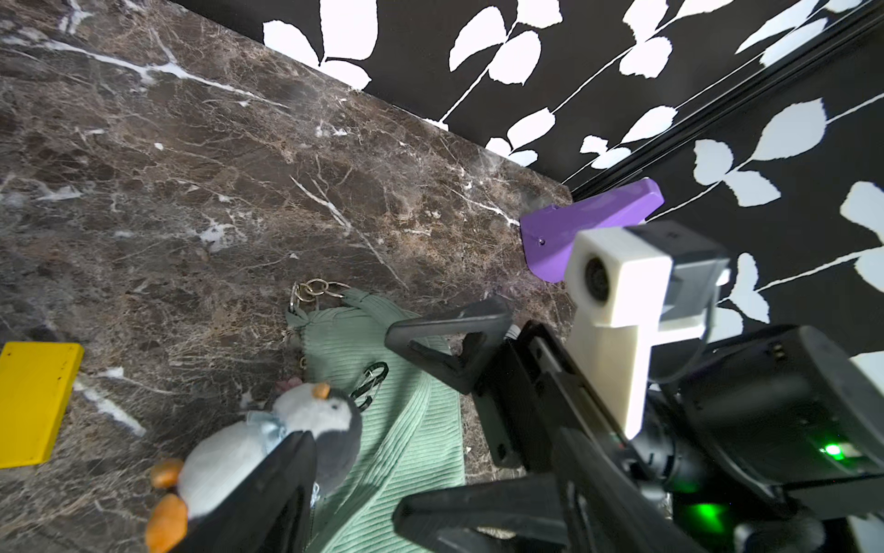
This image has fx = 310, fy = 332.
Input: How far would the fingers have to move in a straight line to touch the black clip near (x=369, y=386) in millimeters?
Output: 189
Input: How far would the fingers have to move in a straight line to touch the penguin in millimeters?
Output: 123
